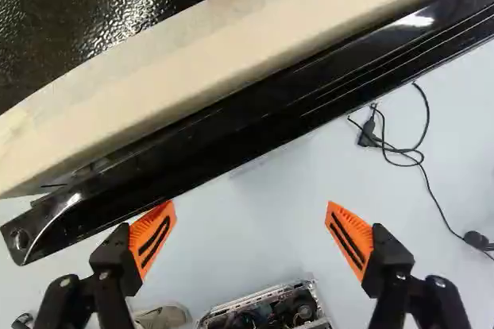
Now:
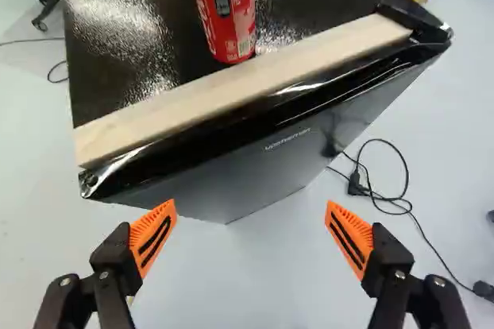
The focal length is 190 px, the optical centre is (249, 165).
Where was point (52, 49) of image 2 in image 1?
out of view
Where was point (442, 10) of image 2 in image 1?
out of view
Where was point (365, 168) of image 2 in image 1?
[382, 115]
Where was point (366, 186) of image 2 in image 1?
[379, 136]
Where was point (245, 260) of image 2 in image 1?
[247, 210]
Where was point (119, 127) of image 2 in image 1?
[34, 131]
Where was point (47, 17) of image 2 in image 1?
out of view
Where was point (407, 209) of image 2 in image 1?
[418, 161]
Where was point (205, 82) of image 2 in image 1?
[165, 36]
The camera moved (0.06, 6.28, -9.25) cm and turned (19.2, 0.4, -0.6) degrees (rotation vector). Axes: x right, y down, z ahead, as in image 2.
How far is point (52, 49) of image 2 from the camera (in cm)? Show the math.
In image 1: out of view, so can't triangulate
Estimated depth ~ 137.0 cm
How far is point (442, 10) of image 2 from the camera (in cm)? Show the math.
In image 1: out of view, so can't triangulate
Estimated depth ~ 138.5 cm
